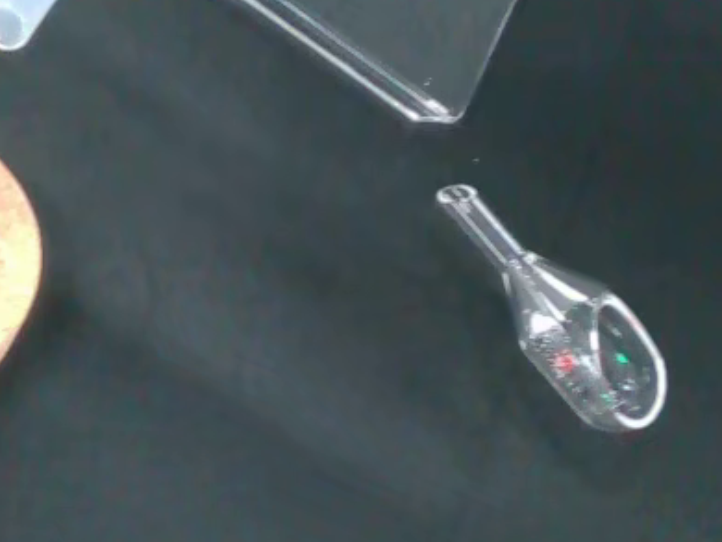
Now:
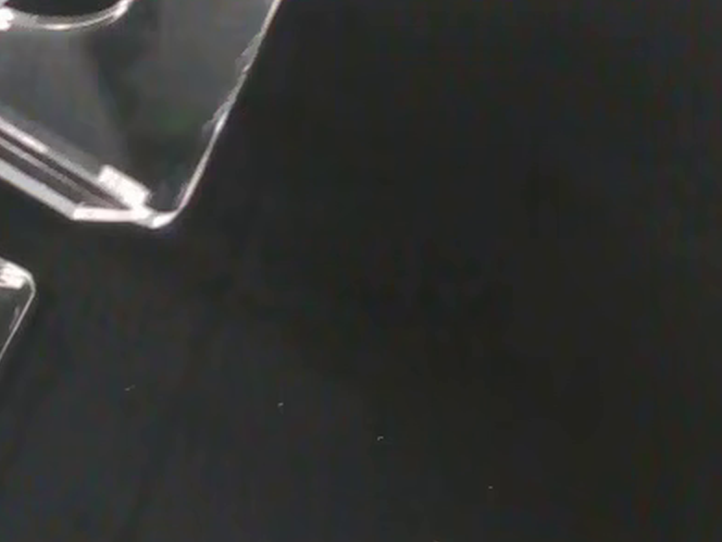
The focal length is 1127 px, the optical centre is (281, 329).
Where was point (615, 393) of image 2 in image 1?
out of view
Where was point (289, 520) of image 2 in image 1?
[711, 163]
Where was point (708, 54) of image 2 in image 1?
out of view
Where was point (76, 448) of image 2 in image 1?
[561, 83]
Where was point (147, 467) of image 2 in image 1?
[609, 105]
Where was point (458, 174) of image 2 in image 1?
out of view
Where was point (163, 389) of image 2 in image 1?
[616, 55]
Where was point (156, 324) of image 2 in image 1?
[607, 9]
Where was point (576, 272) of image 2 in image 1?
out of view
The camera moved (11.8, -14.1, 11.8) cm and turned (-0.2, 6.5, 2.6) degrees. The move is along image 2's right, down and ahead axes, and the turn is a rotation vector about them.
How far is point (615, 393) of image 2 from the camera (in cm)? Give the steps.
In image 1: out of view, so can't triangulate
Estimated depth ≈ 46.7 cm
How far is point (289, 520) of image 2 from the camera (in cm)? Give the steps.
In image 1: (711, 163)
Lens distortion: small
Corrected for the turn = (711, 163) rotated by (0.2, -6.5, -2.6) degrees = (563, 149)
Disparity in y = 149 − 520 = -371 px
Pixels from centre = 149 − 329 = -180 px
Depth = (focal length × move down − pixels from centre × move ahead) / disparity = (1127 × (-14.1) − (-180) × 11.8) / (-371) = (-15890.7 − (-2124)) / (-371) = -13766.7 / (-371) = 37.1 cm
